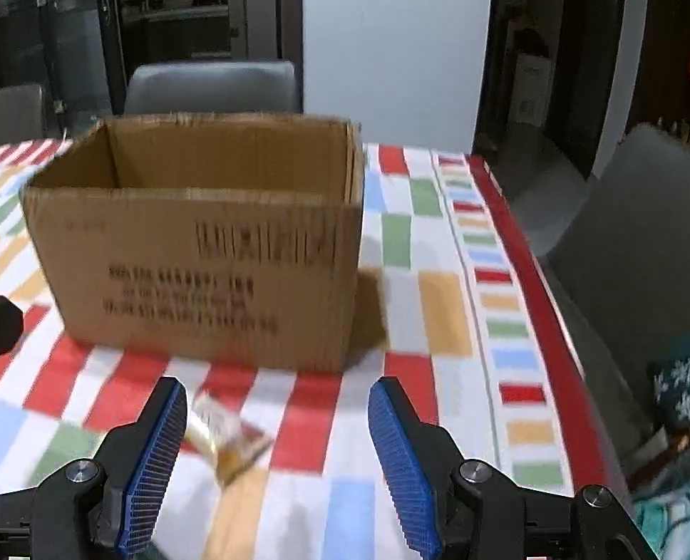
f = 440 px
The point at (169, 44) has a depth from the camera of 10 ft.
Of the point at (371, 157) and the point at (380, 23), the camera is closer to the point at (371, 157).
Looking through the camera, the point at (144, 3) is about 10 ft away.
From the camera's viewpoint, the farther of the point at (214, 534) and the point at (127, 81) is the point at (127, 81).
